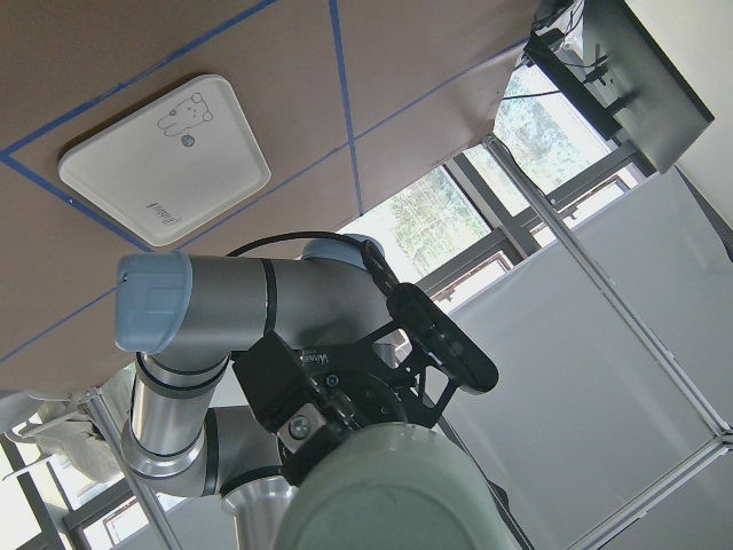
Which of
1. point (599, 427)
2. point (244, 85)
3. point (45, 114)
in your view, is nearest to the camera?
point (45, 114)

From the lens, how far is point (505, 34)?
96.3 cm

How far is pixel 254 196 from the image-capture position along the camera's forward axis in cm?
94.1

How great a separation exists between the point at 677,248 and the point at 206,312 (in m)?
2.766

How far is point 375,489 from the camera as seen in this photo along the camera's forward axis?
19.7 cm

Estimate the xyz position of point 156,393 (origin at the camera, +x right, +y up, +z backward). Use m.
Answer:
(-0.176, -0.097, -0.445)

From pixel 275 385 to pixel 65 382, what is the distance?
3.543 feet

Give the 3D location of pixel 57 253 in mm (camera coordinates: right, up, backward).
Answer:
(-437, 33, -752)

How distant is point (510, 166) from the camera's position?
4.388ft

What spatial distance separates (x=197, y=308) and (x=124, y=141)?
36.6 centimetres

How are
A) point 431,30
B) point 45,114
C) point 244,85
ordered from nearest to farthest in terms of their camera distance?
point 45,114 → point 244,85 → point 431,30

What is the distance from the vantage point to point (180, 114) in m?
0.644

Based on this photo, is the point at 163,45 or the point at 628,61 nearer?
the point at 163,45

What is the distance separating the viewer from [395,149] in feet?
3.677

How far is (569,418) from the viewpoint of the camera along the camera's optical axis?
2.461m

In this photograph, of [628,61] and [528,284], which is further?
[528,284]

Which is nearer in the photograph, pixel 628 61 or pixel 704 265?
pixel 628 61

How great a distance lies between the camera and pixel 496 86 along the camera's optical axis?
1.142 m

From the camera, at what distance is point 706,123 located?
0.842m

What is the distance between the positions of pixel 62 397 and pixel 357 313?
1115 mm

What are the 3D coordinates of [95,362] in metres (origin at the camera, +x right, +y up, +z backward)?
(-0.601, -0.189, -1.178)

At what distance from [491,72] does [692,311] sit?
6.804 ft

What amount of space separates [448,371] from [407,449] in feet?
0.466
